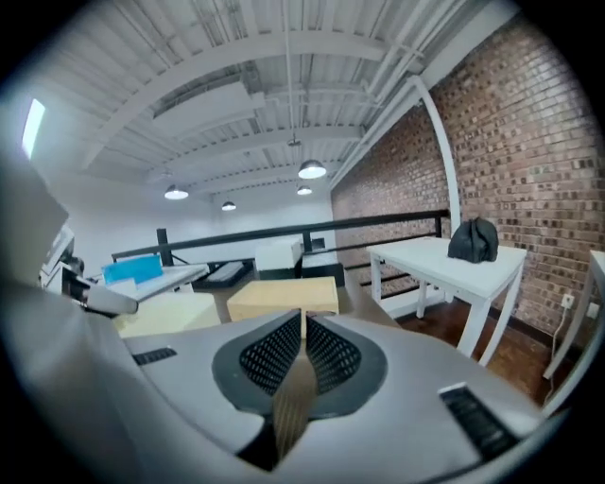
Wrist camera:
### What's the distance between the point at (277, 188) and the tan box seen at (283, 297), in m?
About 5.69 metres.

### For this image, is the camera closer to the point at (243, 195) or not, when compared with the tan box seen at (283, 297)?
no

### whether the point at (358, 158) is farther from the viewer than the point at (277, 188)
no

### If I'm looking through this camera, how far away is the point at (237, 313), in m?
0.28 metres from the camera.

